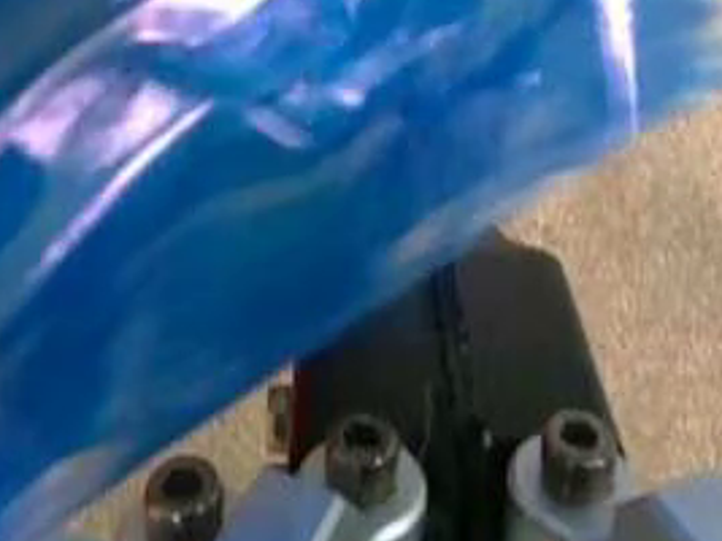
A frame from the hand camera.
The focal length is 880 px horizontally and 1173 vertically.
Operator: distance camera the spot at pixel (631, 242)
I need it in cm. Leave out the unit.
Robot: 53.1
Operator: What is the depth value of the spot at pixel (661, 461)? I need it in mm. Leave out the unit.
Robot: 488
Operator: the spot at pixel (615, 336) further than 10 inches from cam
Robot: yes
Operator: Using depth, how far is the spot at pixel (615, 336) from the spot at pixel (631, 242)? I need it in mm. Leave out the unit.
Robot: 52
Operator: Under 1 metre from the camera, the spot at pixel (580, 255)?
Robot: yes
